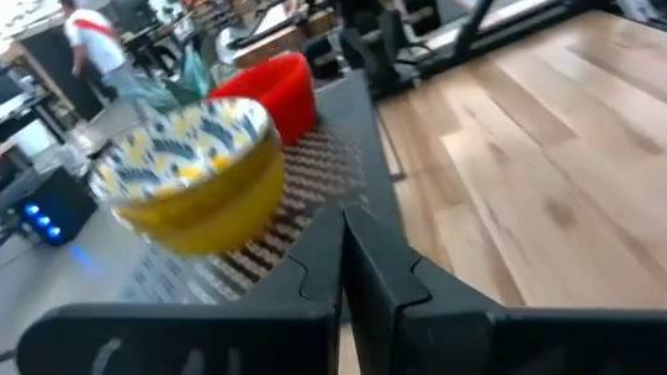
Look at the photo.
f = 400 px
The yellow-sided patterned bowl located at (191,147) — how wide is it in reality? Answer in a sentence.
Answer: The yellow-sided patterned bowl located at (191,147) has a width of 10.9 centimeters.
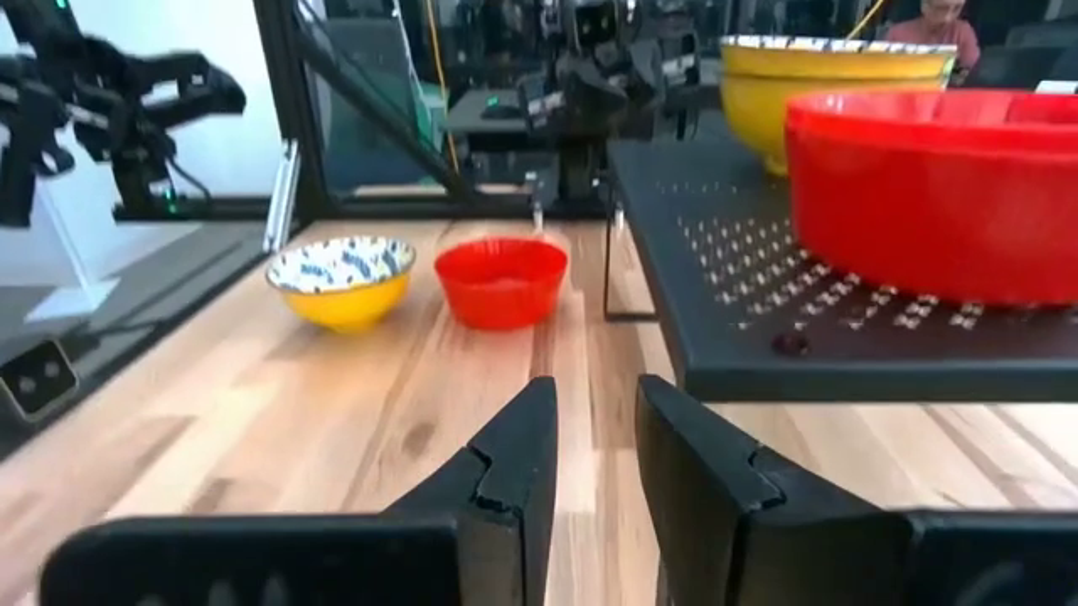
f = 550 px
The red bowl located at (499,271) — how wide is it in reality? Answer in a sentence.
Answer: The red bowl located at (499,271) has a width of 10.0 centimeters.
